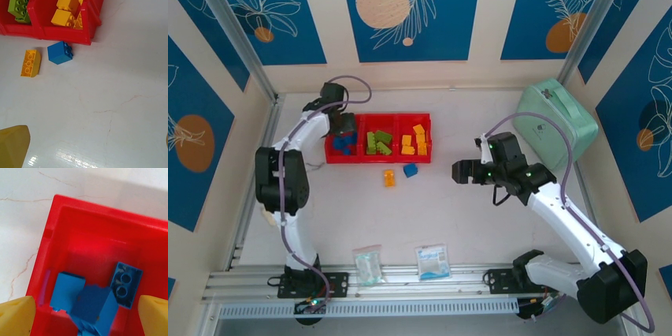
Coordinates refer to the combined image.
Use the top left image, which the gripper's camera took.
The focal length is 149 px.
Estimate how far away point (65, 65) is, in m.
0.323
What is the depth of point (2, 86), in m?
0.377
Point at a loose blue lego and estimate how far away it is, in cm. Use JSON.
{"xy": [59, 52], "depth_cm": 29.6}
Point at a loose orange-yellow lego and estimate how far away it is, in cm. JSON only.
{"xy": [30, 63], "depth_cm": 33.0}
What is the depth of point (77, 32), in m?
0.277
